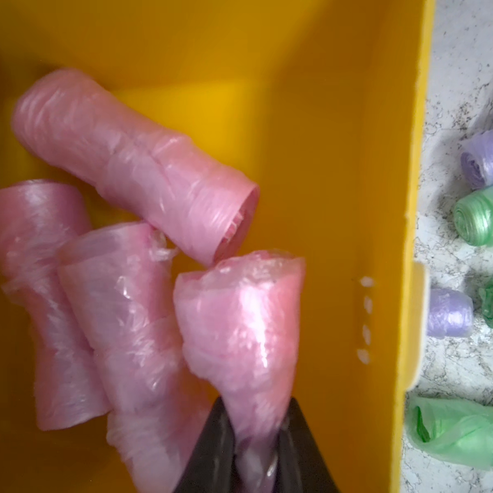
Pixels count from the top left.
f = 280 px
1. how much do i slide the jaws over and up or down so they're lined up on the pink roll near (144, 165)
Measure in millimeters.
Left: 41 millimetres, up: 68 millimetres
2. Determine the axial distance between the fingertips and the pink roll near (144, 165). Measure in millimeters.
47 millimetres
